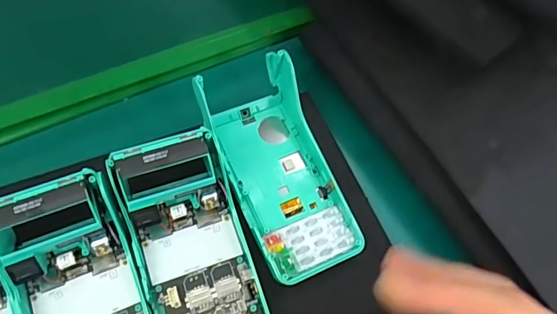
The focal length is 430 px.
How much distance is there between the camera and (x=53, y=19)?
1.801ft

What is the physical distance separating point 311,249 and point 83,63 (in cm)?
40.2

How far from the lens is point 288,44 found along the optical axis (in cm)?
40.4

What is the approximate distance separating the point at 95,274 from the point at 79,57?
1.150ft

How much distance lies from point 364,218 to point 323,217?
1.46 inches

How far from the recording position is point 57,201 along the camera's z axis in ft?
0.88

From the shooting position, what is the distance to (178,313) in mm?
295

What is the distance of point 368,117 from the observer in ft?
1.22

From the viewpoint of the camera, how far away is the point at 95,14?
1.857ft

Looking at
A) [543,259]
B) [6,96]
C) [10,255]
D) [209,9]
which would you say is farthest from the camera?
[6,96]

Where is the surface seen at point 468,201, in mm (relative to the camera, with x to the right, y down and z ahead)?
(145, 34, 332)

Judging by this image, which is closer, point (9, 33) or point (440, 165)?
point (440, 165)

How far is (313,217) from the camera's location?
34.0 cm

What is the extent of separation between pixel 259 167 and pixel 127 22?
0.34m

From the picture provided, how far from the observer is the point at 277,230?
332mm

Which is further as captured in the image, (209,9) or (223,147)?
(209,9)

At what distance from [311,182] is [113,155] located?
0.15 meters

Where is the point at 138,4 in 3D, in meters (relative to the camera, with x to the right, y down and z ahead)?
(-0.187, -0.204, 0.578)

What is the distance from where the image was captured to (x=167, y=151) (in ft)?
0.95

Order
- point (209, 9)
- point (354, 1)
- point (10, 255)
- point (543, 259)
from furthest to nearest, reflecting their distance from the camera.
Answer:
point (209, 9), point (354, 1), point (543, 259), point (10, 255)

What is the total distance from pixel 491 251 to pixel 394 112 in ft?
0.42

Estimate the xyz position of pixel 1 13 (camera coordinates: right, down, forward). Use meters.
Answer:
(-0.335, -0.173, 0.522)

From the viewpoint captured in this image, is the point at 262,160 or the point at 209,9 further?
the point at 209,9
